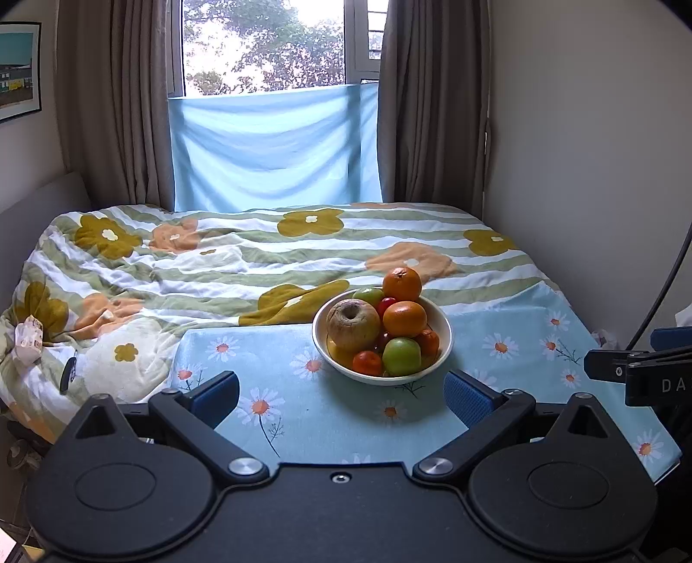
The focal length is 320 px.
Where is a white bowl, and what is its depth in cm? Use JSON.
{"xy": [446, 334], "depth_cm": 45.0}
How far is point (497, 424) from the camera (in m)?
0.077
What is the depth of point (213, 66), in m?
1.246
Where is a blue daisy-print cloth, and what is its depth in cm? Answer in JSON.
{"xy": [303, 416], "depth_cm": 37.3}
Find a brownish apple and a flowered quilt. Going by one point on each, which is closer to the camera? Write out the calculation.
Brownish apple: pixel (353, 325), depth ≈ 41.7 cm
Flowered quilt: pixel (216, 269), depth ≈ 102.7 cm
Compare the depths: 41.7 < 102.7
Closer to the camera: brownish apple
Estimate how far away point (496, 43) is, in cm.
103.5
